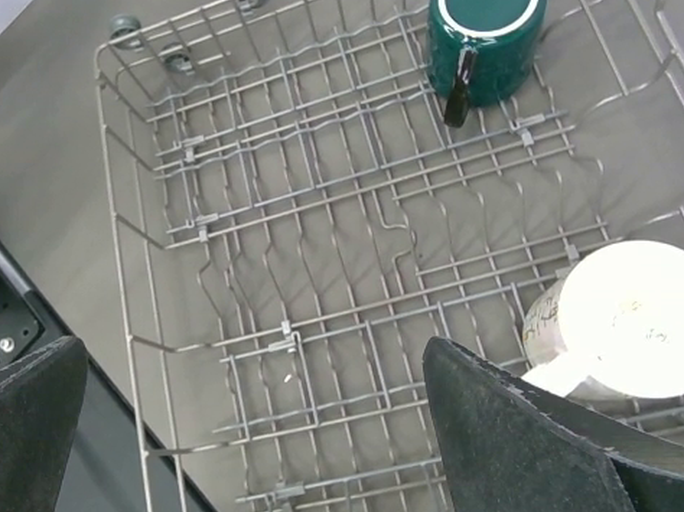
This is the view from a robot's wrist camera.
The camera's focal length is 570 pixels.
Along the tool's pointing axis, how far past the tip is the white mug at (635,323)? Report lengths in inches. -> That'd be 3.7 in.
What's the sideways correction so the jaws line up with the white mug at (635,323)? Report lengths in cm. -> Just about 20.4 cm right.
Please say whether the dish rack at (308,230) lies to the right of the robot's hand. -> Yes
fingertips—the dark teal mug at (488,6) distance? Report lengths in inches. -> About 14.8 in from the dark teal mug at (488,6).
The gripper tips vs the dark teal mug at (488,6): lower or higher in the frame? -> The gripper tips are lower in the frame.
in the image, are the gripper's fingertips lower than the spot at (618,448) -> No.
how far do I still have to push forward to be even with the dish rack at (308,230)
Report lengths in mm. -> 271 mm or so.
